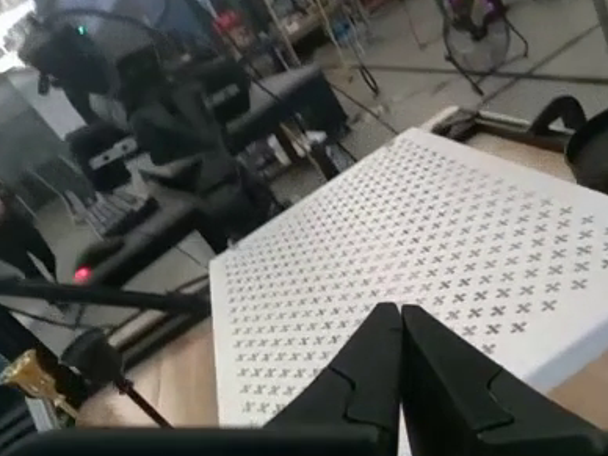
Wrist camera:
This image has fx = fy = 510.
Question: Depth of the point at [409, 69] from the viewer in cm? Answer in JSON.
Answer: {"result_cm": 444}

Question: Where along the depth axis is the point at [555, 44], counting from the camera in cm? Answer in JSON.
Answer: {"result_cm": 346}

Question: What's the straight distance from the point at [312, 223] over to the point at [361, 101] in cm? Answer in JSON.
Answer: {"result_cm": 416}

Question: I'd like the distance from the camera to the point at [361, 101]. (Unit: cm) Answer in JSON.
Answer: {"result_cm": 440}

Question: From this vantage point, how far off is the point at [312, 223] in cm? Answer in JSON.
Answer: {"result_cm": 42}

Question: The point at [16, 141] is less than 200 centimeters from camera, true? Answer in JSON.
Answer: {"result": false}

